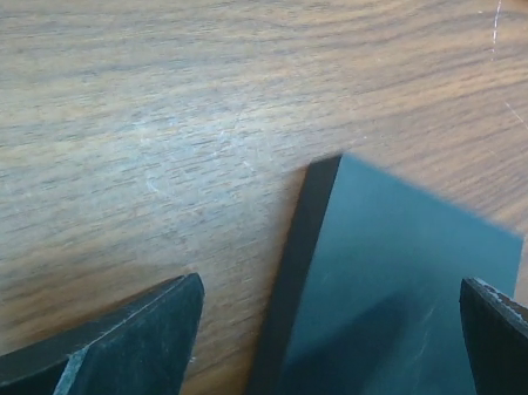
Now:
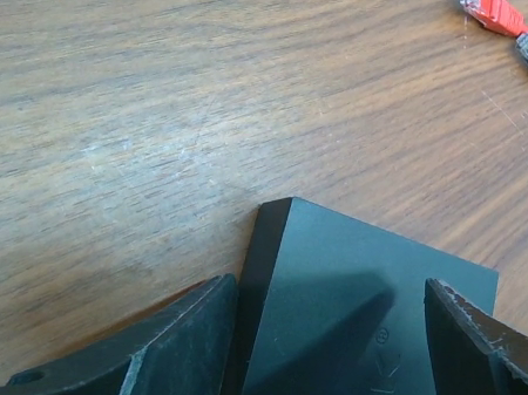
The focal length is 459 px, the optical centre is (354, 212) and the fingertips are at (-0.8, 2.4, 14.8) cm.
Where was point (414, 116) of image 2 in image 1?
[439, 121]
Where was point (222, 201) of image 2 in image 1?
[253, 182]
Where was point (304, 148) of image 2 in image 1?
[333, 140]
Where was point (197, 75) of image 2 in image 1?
[241, 65]
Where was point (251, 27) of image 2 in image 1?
[293, 25]
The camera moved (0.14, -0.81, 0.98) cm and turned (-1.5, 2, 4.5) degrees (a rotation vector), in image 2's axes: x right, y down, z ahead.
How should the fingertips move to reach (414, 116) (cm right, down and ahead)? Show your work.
Same point in image 1: (439, 121)
Lens distortion: small
Corrected for the turn = (439, 121) rotated by (1.5, -2, -4.5) degrees = (415, 103)
Parallax in y = 103 - 116 = -13 px
Pixels from centre = 103 - 212 = -109 px
Depth = (focal length * move down - pixels from centre * move ahead) / parallax = (459 * (-0.81) - (-109) * 0.98) / (-13) = (-371.79 - (-106.82)) / (-13) = -264.97 / (-13) = 20.4 cm
Right of the camera = (x - centre x) * depth / focal length = (414 - 354) * 20.4 / 459 = 2.7 cm
Down from the camera = (y - centre y) * depth / focal length = (116 - 212) * 20.4 / 459 = -4.3 cm
From the fingertips = (right, down, depth) - fingertips = (2.7, -4.3, 20.4) - (-0.8, 2.4, 14.8) = (3.5, -6.7, 5.6) cm
Between the fingers? no
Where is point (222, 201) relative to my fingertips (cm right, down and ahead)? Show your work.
Same point in image 1: (253, 182)
Lens distortion: small
Corrected for the turn = (253, 182) rotated by (1.5, -2, -4.5) degrees = (233, 178)
Parallax in y = 178 - 201 = -23 px
Pixels from centre = 178 - 212 = -34 px
Depth = (focal length * move down - pixels from centre * move ahead) / parallax = (459 * (-0.81) - (-34) * 0.98) / (-23) = (-371.79 - (-33.32)) / (-23) = -338.47 / (-23) = 14.7 cm
Right of the camera = (x - centre x) * depth / focal length = (222 - 354) * 14.7 / 459 = -4.2 cm
Down from the camera = (y - centre y) * depth / focal length = (201 - 212) * 14.7 / 459 = -0.4 cm
From the fingertips = (right, down, depth) - fingertips = (-4.2, -0.4, 14.7) - (-0.8, 2.4, 14.8) = (-3.4, -2.8, -0.1) cm
Between the fingers? no
